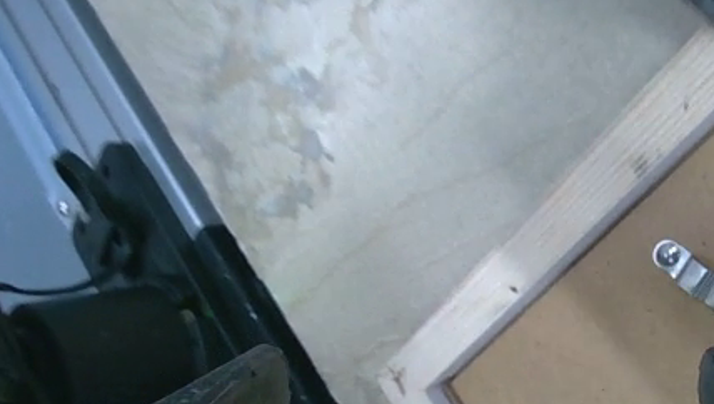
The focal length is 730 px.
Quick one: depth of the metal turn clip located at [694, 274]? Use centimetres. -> 16 centimetres
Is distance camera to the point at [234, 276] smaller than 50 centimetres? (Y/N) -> Y
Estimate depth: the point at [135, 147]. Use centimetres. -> 36 centimetres
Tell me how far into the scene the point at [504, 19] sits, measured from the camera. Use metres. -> 0.21 metres
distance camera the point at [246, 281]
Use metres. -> 0.31 metres
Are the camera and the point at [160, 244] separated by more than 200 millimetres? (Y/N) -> Y
